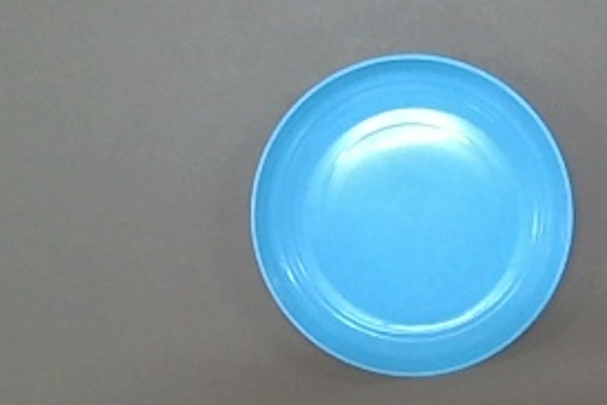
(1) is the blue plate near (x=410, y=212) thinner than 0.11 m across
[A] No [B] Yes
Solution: [A]
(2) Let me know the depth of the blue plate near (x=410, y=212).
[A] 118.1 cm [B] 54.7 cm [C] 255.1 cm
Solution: [B]
